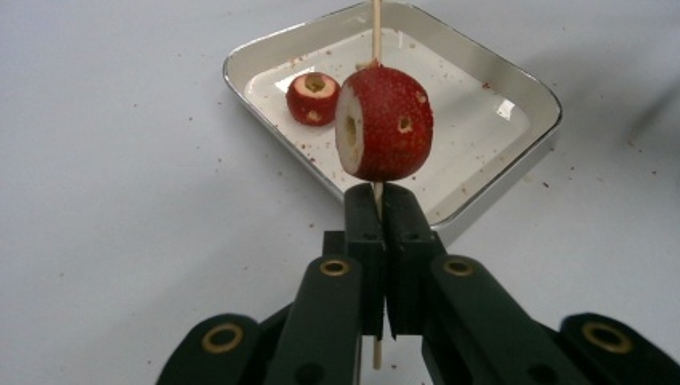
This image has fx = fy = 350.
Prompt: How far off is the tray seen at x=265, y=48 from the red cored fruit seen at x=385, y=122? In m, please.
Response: Roughly 0.162 meters.

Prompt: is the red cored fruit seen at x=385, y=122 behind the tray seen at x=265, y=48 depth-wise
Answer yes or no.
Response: No.

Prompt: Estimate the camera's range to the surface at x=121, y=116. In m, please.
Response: It's about 0.184 meters away.

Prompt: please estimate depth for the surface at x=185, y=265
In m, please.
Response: Maybe 0.140 meters.

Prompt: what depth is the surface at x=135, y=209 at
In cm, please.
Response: 15.3 centimeters, roughly.

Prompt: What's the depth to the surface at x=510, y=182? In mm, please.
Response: Close to 183 millimeters.

